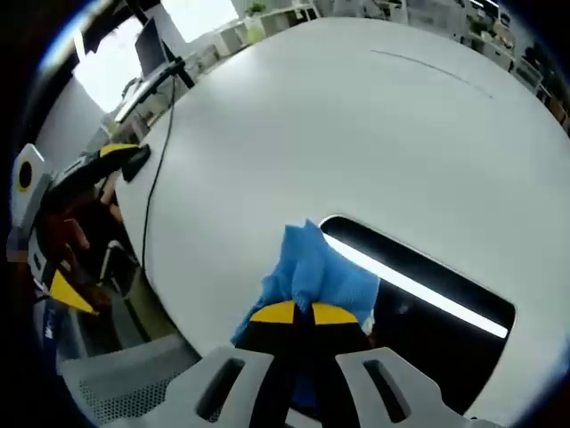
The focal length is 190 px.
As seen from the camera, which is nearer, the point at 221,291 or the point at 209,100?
the point at 221,291

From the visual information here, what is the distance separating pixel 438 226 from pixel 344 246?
8.8 centimetres

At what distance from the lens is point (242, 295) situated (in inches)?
5.81

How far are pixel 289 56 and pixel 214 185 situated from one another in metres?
0.367

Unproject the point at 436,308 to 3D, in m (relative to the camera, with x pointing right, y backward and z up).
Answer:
(0.110, -0.100, -0.070)

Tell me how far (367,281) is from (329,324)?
0.122 feet

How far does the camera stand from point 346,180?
0.163 m

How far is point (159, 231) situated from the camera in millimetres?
206

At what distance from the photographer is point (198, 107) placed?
0.320 meters

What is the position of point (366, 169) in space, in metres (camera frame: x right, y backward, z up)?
(0.068, -0.162, 0.045)

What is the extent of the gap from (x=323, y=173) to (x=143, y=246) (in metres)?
0.250

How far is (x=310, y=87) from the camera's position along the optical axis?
0.237 meters

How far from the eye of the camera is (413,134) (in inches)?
6.44

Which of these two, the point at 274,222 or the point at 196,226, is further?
the point at 196,226

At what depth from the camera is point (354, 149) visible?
174mm

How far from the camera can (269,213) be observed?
0.170 m

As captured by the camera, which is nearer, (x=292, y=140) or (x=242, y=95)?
(x=292, y=140)
